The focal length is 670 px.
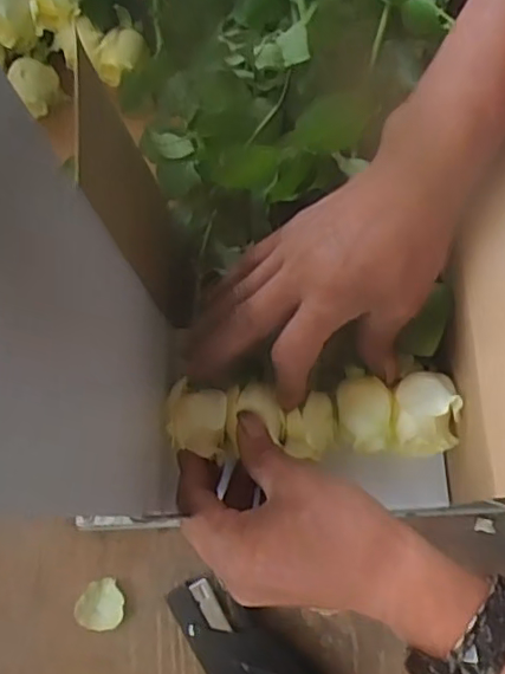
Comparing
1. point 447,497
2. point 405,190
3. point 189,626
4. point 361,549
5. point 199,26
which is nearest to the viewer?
point 361,549

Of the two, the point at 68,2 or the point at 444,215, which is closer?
the point at 444,215

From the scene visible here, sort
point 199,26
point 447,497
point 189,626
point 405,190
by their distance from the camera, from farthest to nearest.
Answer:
point 199,26
point 189,626
point 447,497
point 405,190

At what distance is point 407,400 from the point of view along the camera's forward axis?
38.2 cm

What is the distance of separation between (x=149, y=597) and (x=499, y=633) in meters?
0.285

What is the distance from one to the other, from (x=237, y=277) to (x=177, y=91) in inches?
6.95

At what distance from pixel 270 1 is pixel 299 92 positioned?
0.096 metres

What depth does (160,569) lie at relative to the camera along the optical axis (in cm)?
49.7

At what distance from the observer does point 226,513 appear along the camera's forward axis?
34.1cm

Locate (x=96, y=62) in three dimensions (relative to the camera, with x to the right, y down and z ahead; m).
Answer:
(-0.132, -0.233, 0.568)

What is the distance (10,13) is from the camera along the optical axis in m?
0.532

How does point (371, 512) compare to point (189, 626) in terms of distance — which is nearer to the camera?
point (371, 512)

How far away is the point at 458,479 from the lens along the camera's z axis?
0.398 metres

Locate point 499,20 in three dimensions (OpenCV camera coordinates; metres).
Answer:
(0.121, -0.155, 0.324)

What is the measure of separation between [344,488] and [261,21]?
1.163 feet

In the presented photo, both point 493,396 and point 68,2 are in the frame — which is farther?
point 68,2

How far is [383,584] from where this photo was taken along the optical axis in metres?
0.304

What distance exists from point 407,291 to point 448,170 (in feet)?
0.217

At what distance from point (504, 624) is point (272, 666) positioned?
22.5 cm

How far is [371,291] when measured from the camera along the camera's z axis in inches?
13.81

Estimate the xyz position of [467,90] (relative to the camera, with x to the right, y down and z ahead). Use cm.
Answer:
(10.8, -12.4, 33.3)

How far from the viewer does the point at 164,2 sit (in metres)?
0.531

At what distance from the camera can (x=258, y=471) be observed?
1.208 feet
